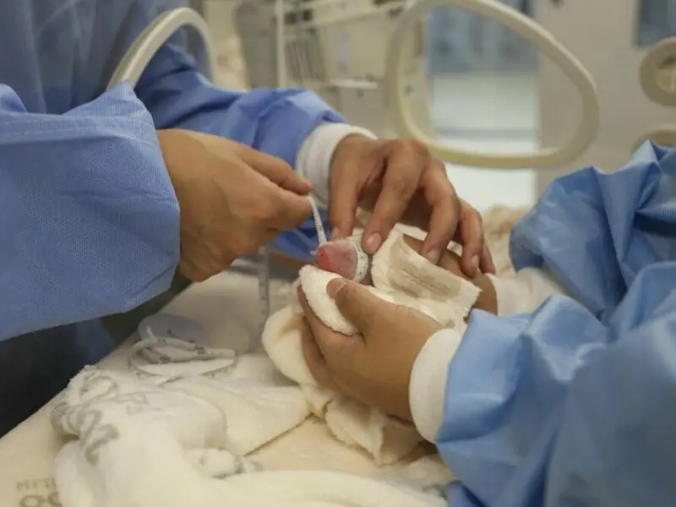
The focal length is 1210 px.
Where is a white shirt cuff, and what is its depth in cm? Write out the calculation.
Position in the image: (432, 382)
Opposite edges: (422, 437), (442, 329)
Apparent span = √((442 − 422)² + (437 − 329)²) = 110 px
Actual span ≈ 9.5 cm
Distance = focal length × actual span ÷ apparent span = 1210 × 9.5 ÷ 110 = 104.5 cm
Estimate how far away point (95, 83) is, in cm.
144.6
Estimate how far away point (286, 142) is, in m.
1.496
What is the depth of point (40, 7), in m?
1.317
